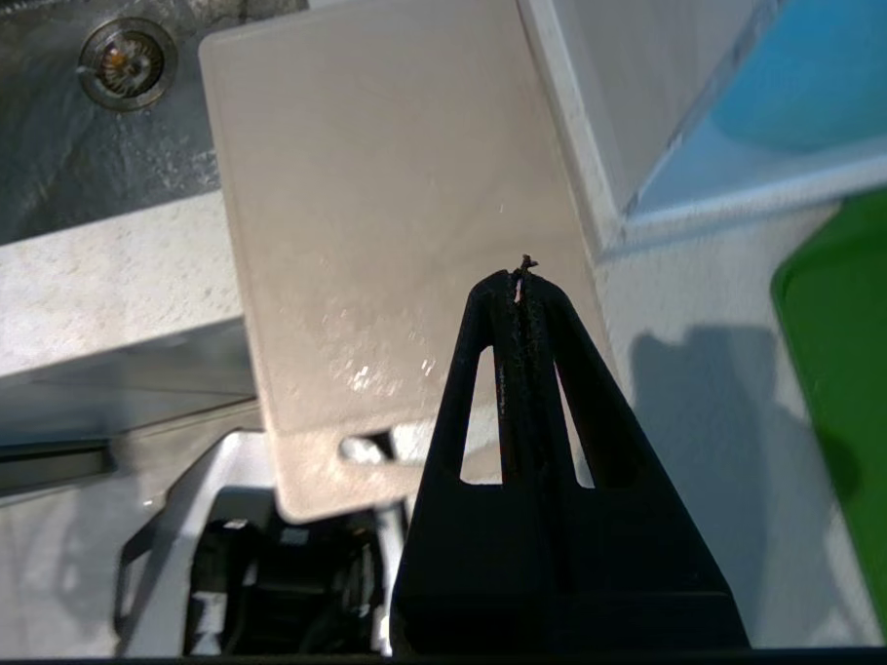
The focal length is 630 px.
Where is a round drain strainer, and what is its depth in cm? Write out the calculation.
Pixel: (128, 61)
Edge pixels: (79, 64), (175, 64)
Size in pixels = 175 - 79 = 96 px
Physical size ≈ 11.2 cm
Depth = focal length · physical size / size in pixels = 630 · 11.2 / 96 = 73.5 cm
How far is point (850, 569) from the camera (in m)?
0.411
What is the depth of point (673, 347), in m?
0.439
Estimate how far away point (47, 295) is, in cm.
45.0
